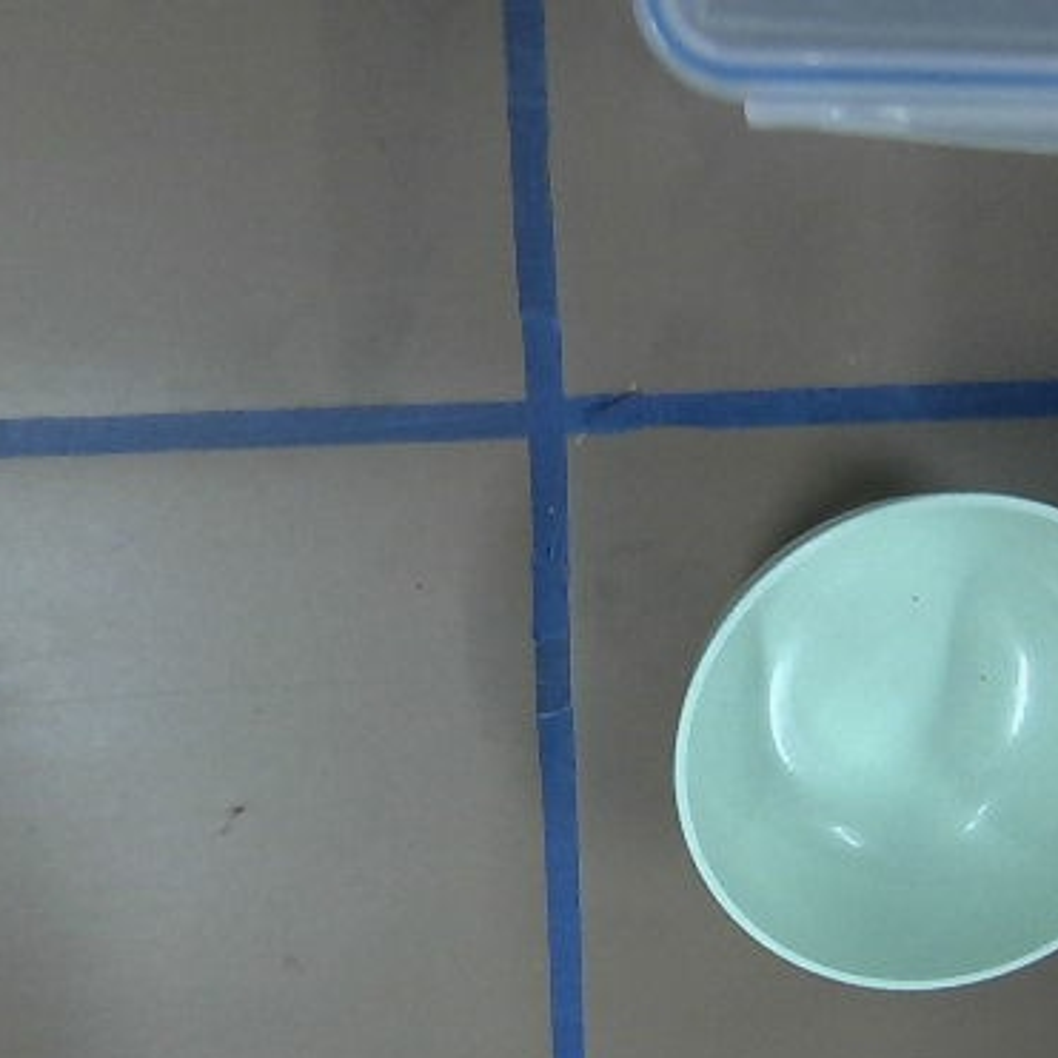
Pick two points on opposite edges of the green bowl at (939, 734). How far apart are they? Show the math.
Actual size ≈ 13.1 cm
Opposite edges: (938, 497), (938, 985)
Size in the image = 985 − 497 = 488 px
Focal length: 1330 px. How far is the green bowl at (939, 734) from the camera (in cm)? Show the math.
Distance from the camera = focal length × actual size ÷ size in the image = 1330 × 13.1 ÷ 488 = 35.7 cm
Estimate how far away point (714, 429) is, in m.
0.358
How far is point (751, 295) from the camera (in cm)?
34.6
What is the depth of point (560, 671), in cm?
37.8
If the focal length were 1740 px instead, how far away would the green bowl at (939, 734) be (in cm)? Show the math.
Distance from the camera = focal length × actual size ÷ size in the image = 1740 × 13.1 ÷ 488 = 46.7 cm
